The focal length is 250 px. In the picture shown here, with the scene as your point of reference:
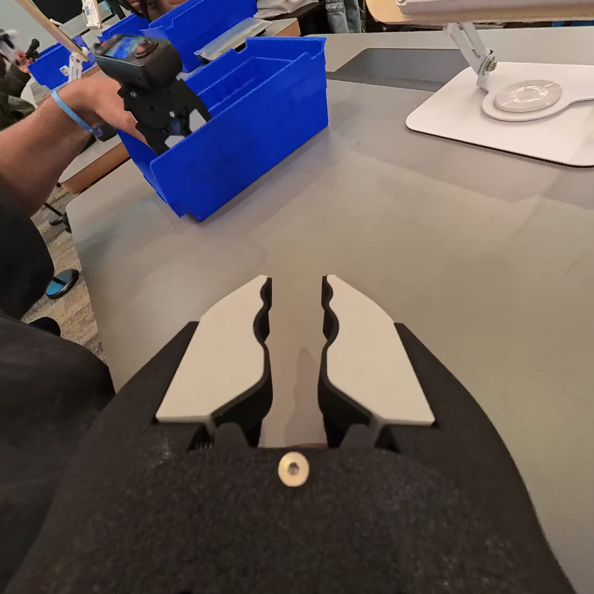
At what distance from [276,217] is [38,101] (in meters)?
1.763

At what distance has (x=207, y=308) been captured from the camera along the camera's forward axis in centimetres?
28.8

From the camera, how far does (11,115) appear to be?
56.83 inches

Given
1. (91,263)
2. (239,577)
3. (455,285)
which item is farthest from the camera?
(91,263)

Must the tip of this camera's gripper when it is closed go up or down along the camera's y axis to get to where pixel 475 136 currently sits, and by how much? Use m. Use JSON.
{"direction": "up", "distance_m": 0.180}

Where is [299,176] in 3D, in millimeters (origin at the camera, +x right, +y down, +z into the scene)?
(3, -176, 364)

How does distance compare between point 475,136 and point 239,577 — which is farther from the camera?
point 475,136

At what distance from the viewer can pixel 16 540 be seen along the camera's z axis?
0.160 m

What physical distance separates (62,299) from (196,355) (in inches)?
87.05

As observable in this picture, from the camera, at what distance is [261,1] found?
94.3cm

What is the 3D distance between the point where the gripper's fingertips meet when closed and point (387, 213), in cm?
19.0

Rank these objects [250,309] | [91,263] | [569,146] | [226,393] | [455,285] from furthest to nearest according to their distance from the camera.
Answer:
[91,263]
[569,146]
[455,285]
[250,309]
[226,393]

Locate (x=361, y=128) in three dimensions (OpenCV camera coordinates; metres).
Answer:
(0.098, -0.255, 0.378)

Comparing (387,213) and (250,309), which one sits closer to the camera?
(250,309)

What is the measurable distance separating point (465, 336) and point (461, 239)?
9.8 cm

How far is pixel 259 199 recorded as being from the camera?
14.39 inches

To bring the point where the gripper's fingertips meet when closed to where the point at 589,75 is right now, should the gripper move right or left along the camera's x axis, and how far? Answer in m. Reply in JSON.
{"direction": "right", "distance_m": 0.335}

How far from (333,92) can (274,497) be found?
59.3 cm

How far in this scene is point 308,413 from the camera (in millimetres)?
200

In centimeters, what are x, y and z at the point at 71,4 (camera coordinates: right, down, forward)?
(-211.4, -273.4, 233.2)

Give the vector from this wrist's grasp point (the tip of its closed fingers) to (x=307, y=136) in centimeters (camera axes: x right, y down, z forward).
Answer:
(1.8, -24.7, 25.6)

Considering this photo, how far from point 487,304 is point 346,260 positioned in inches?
5.01

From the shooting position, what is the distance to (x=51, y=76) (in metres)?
1.305

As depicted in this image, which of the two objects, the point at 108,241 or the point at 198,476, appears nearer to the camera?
the point at 198,476

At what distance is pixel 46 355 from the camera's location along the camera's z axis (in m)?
0.245

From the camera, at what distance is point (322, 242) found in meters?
0.288

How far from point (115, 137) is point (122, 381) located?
0.668 m
